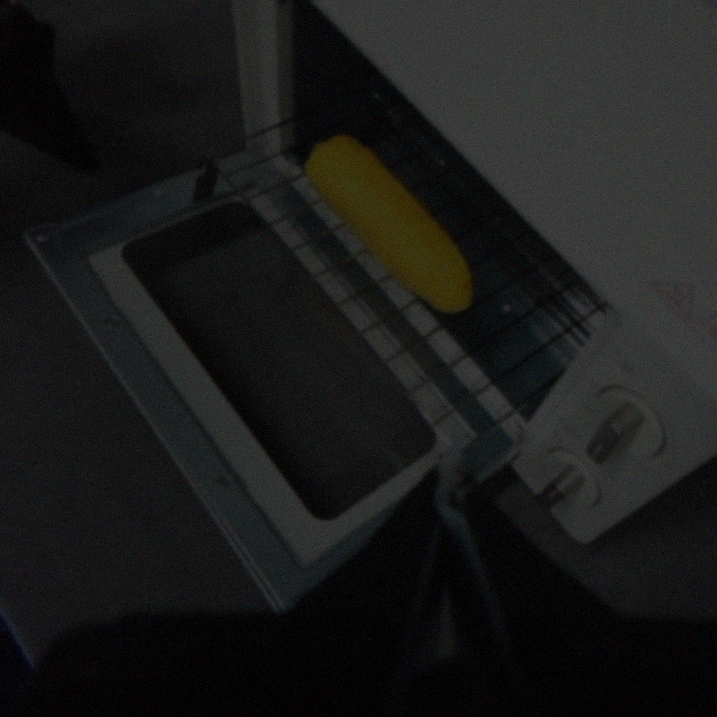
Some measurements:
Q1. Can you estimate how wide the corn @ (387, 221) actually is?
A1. The span of the corn @ (387, 221) from edge to edge is 42 millimeters.

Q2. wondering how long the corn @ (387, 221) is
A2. The estimate for the length of the corn @ (387, 221) is 131 millimeters.

